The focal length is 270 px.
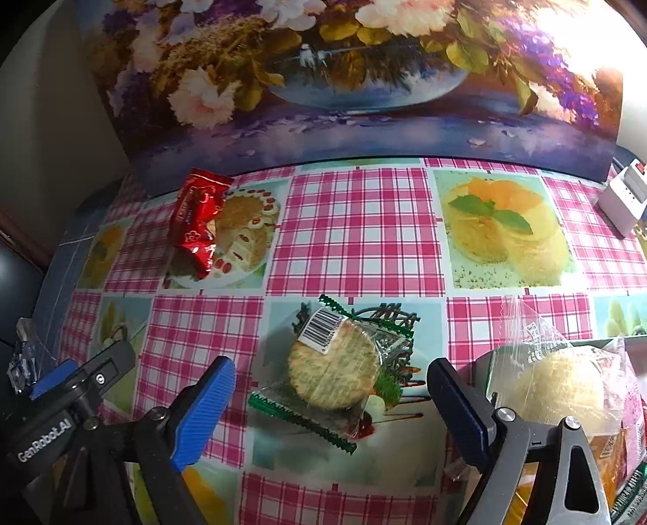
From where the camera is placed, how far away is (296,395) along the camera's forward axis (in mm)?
133

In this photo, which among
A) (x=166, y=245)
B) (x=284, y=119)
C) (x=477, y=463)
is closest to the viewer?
(x=477, y=463)

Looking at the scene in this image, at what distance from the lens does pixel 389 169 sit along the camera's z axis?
0.223m

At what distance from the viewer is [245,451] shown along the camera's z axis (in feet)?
0.438

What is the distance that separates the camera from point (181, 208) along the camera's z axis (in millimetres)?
195

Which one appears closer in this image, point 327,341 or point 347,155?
point 327,341

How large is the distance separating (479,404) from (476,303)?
95mm

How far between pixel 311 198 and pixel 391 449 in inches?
7.82

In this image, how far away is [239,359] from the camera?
167 mm

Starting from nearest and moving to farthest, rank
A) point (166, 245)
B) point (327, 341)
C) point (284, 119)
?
1. point (327, 341)
2. point (284, 119)
3. point (166, 245)

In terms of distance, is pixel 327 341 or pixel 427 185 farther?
pixel 427 185

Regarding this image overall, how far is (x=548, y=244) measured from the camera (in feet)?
0.498

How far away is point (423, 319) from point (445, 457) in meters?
0.087

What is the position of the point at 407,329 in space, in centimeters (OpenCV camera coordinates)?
(5.1, 4.0, 15.2)

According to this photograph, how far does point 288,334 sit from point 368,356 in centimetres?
6.0

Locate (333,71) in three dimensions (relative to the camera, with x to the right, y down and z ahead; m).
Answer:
(0.007, -0.163, 0.180)

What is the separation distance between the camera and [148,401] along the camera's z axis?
165mm

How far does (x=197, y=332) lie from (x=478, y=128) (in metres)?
0.297

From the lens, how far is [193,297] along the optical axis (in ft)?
0.669

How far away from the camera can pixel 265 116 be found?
8.67 inches

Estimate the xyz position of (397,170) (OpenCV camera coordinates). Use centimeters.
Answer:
(6.5, -8.4, 22.0)

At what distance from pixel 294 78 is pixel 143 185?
255 millimetres

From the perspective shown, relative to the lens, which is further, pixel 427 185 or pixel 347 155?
pixel 347 155
